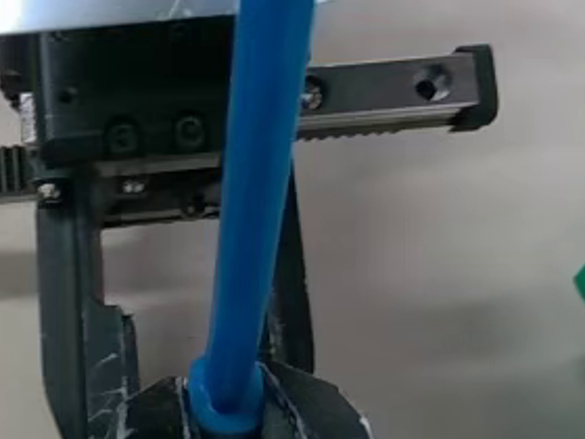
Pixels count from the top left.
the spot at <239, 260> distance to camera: 3 in
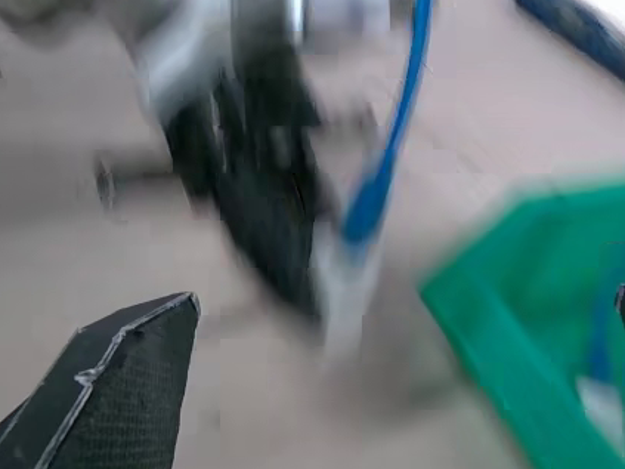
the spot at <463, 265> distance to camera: 10 in
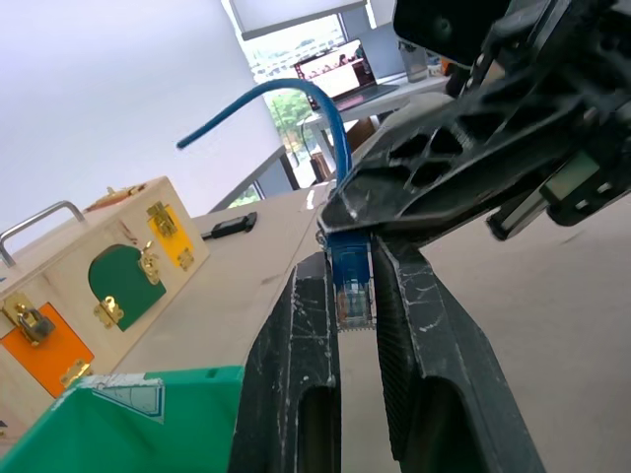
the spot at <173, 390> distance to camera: 9 in
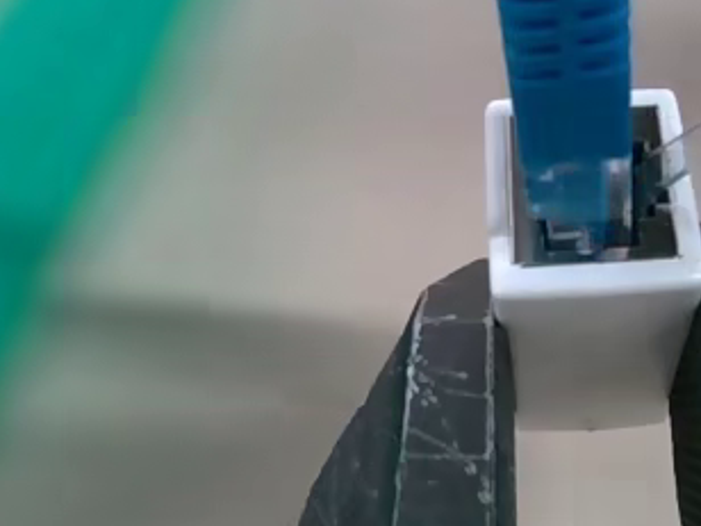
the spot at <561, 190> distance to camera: 3 in
